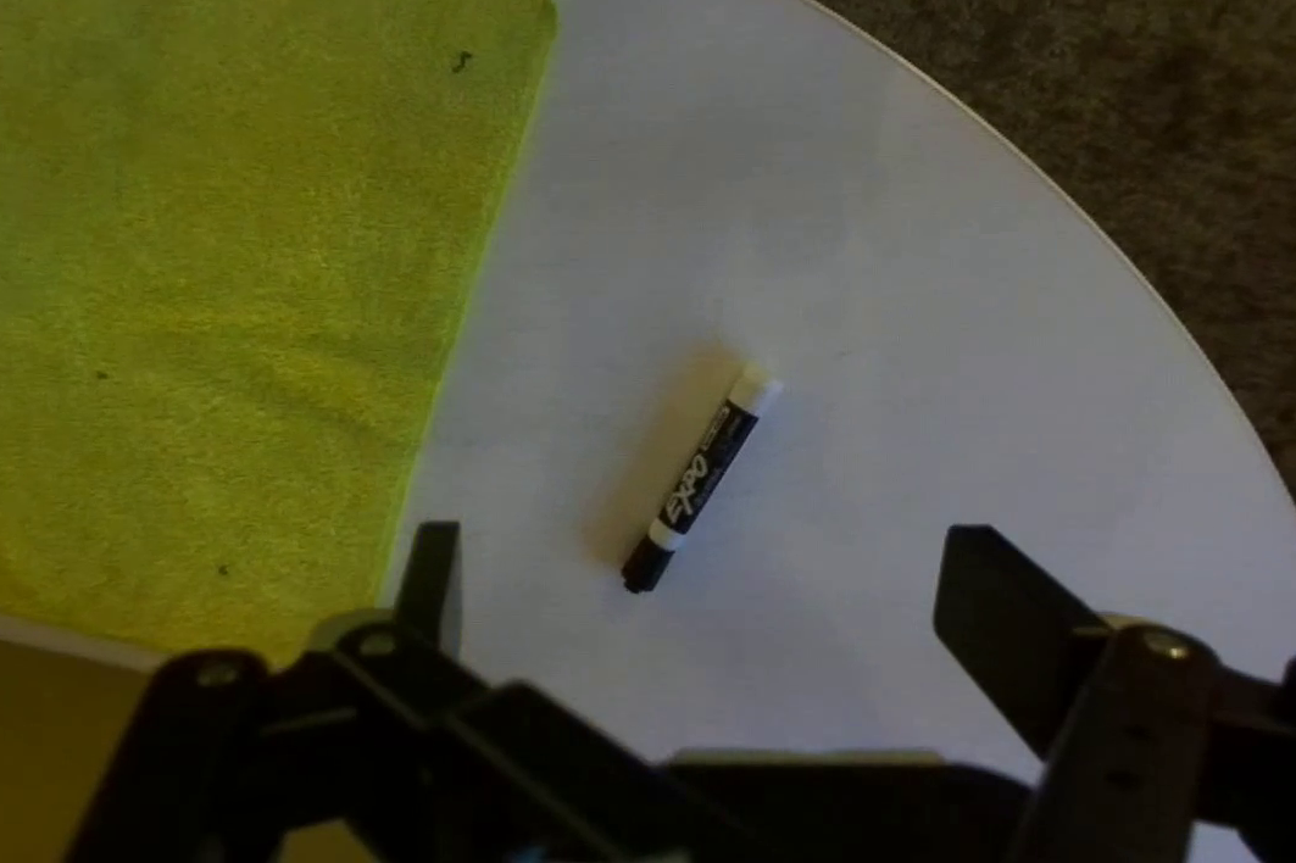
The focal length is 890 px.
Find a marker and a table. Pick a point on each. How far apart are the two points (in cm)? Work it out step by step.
Marker: pixel (704, 475), depth ≈ 41.7 cm
Table: pixel (884, 266), depth ≈ 38.7 cm
Offset across the image ≈ 11.7 cm
Depth offset = 41.7 - 38.7 = 3.0 cm
Distance = √(offset across the image² + depth offset²) = √(11.7² + 3.0²) = 12.1 cm
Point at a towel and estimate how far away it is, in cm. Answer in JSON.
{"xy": [153, 302], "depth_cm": 41.2}
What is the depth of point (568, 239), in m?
0.393
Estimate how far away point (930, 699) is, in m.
0.459
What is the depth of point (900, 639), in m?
0.449
